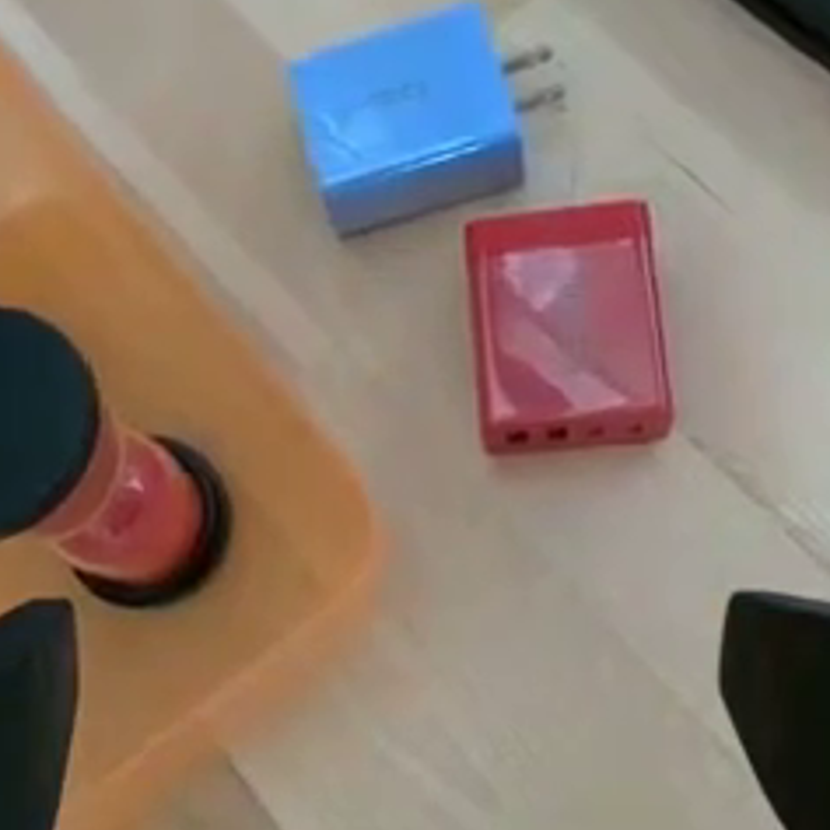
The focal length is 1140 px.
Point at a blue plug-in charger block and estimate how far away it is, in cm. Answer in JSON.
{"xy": [411, 113], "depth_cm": 30.0}
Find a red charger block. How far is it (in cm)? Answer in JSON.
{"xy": [562, 327], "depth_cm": 27.5}
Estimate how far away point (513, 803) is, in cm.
27.2
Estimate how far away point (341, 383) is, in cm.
31.1
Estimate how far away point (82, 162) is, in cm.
35.0
